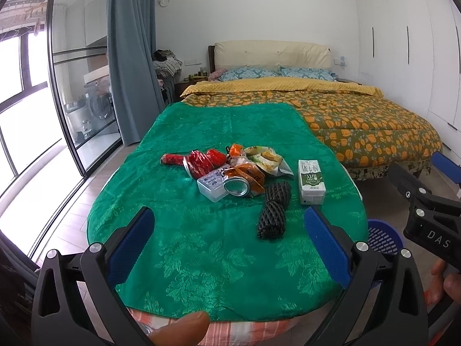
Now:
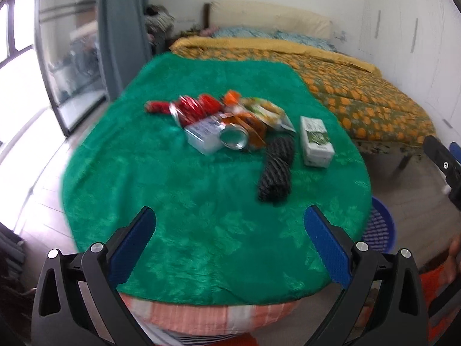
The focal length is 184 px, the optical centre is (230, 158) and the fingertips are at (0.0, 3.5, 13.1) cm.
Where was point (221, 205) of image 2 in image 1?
[227, 243]
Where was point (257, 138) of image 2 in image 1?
[257, 186]
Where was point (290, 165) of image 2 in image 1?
[286, 207]
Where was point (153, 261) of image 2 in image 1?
[170, 287]
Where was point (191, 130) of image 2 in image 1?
[201, 181]
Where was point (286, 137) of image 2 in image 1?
[282, 182]
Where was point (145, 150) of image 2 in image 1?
[162, 199]
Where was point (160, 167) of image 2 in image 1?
[176, 213]
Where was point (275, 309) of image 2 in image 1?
[271, 325]
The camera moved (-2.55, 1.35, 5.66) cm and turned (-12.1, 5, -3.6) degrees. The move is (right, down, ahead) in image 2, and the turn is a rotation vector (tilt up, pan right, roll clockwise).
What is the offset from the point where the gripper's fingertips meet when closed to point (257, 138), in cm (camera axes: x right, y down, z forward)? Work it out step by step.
Match in image 1: (257, 186)
Lens distortion: small
With the camera's turn undone = (257, 186) rotated by (12.1, -5, 3.6) degrees = (240, 148)
Disparity in x = 240 - 257 = -17 px
Pixels from centre = 240 - 230 = 10 px
Depth = (focal length * move right - pixels from centre * move ahead) / disparity = (184 * (-2.55) - 10 * 5.66) / (-17) = (-469.2 - 56.6) / (-17) = -525.8 / (-17) = 30.9 cm
Right of the camera ~ 4.8 cm
Down from the camera ~ -3.4 cm
Offset = (right, down, depth) - fingertips = (4.8, -3.4, 30.9) - (0.0, 3.5, 13.1) = (4.8, -6.9, 17.8) cm
If I closed now, would that point be between the fingertips? no
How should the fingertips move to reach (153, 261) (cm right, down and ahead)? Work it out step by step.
Match in image 1: (170, 287)
Lens distortion: too large to triangulate
Estimated depth ~ 18.2 cm
Right of the camera ~ -9.3 cm
Down from the camera ~ 12.3 cm
Offset = (right, down, depth) - fingertips = (-9.3, 12.3, 18.2) - (0.0, 3.5, 13.1) = (-9.3, 8.8, 5.1) cm
If I closed now, would that point be between the fingertips? no
